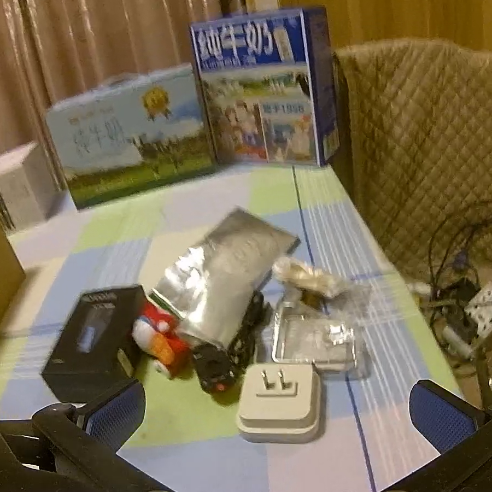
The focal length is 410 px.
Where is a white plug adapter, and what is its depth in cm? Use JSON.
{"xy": [281, 402], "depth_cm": 30.2}
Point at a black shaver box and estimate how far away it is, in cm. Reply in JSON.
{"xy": [95, 339], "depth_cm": 36.2}
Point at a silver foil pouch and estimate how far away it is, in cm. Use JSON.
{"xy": [224, 274], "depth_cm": 42.7}
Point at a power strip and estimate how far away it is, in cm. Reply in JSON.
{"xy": [481, 312], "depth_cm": 70.8}
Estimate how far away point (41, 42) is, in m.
1.163
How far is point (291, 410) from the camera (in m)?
0.296
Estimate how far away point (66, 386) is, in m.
0.340
